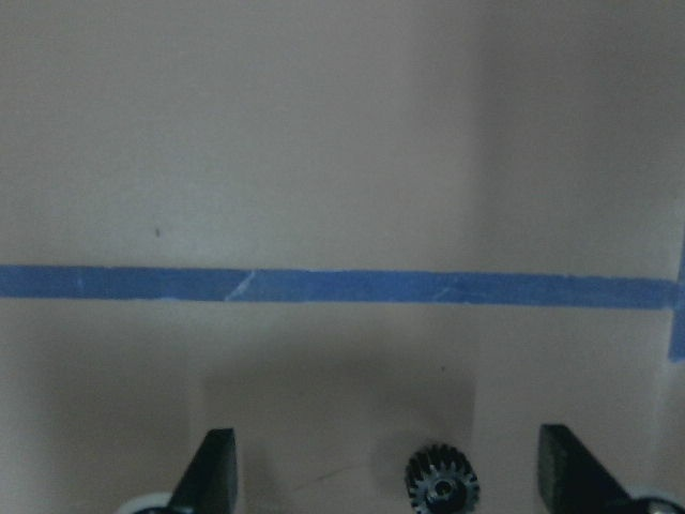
How far is the gear displaced vertically from the end effector's aim, in the end effector frame?
Down: 1.3 centimeters
Sideways, where's the gear compared to the fingertips?
Right: 1.8 centimeters
